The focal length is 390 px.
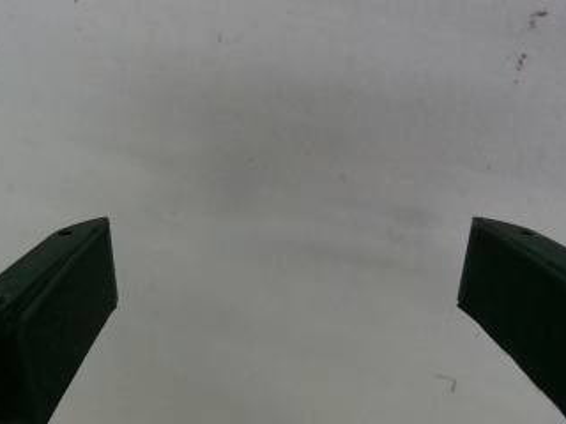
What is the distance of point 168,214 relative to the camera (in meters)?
0.13

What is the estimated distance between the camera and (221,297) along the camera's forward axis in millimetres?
141

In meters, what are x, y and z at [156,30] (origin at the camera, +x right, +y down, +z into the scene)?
(-0.040, -0.057, 0.117)

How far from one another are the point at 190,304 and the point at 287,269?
0.04 metres

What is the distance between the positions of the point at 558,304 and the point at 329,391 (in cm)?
9.8

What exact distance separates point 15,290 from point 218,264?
0.269 ft

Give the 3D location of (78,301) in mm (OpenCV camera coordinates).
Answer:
(-40, 18, 72)

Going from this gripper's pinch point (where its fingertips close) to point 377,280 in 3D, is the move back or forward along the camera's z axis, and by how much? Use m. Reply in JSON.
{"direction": "forward", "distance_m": 0.020}

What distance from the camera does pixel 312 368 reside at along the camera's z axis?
0.14m

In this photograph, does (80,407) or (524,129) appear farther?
(80,407)

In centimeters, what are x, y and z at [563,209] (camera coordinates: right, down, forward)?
(8.3, -0.1, 12.1)

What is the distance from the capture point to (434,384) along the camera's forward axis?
0.14 m

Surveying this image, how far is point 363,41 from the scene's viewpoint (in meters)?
0.11

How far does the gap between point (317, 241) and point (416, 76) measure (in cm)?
5.8

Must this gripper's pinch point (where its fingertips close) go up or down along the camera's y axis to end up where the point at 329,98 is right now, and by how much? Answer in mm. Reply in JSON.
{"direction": "up", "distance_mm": 41}

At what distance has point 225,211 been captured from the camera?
0.430ft

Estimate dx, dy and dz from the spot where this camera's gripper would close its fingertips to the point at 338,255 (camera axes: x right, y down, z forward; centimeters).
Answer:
(1.9, 0.8, 1.9)

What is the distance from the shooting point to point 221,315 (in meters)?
0.14

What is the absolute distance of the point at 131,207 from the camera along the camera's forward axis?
134mm

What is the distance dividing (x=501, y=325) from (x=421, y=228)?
0.05 meters

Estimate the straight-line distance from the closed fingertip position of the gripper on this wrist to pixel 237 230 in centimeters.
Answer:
2.5

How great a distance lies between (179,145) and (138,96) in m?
0.02

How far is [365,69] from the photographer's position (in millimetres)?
115

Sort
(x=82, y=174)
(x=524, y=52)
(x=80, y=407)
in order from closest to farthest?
(x=524, y=52)
(x=82, y=174)
(x=80, y=407)

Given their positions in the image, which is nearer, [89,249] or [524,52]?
[89,249]

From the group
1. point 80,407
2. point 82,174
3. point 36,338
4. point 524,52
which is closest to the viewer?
point 36,338
